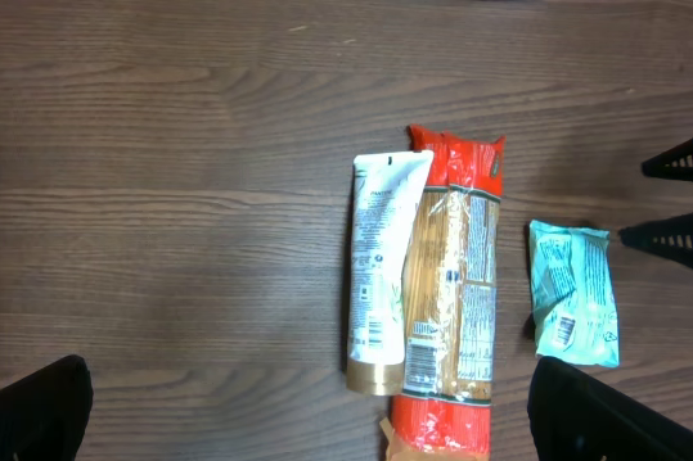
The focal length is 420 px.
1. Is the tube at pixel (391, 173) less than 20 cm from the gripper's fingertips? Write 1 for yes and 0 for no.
0
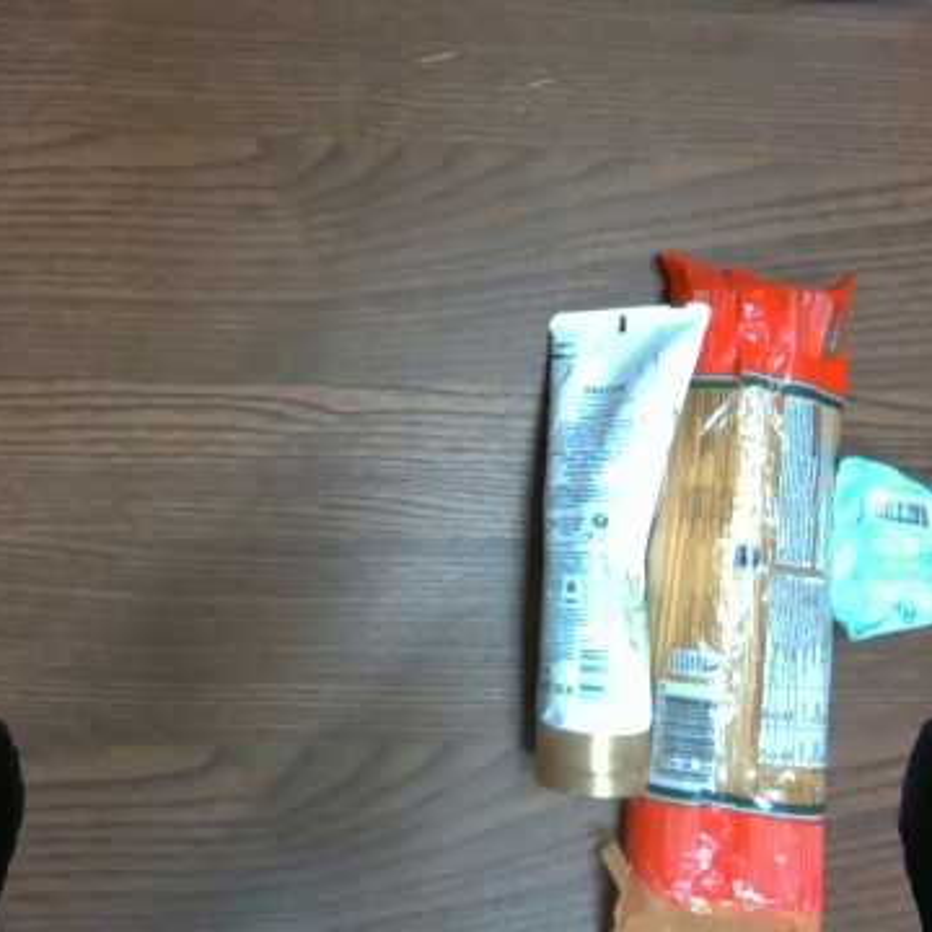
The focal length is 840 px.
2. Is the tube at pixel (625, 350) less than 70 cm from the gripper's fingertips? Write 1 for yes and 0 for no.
1
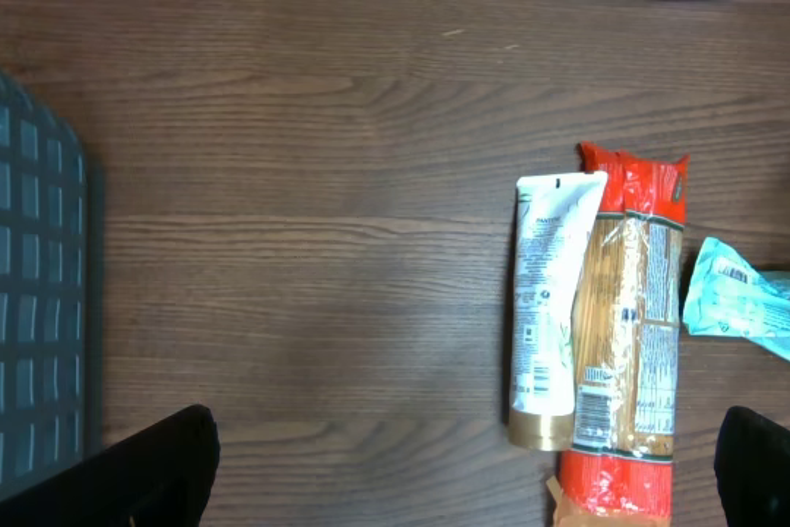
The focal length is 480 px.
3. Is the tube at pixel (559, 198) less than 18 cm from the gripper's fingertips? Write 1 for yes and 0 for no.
0
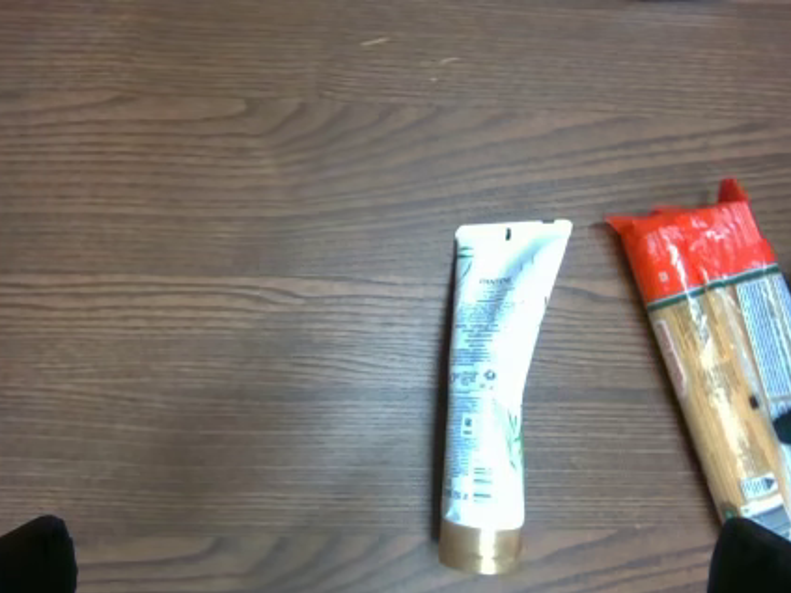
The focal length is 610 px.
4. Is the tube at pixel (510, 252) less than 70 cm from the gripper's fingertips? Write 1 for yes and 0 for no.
1
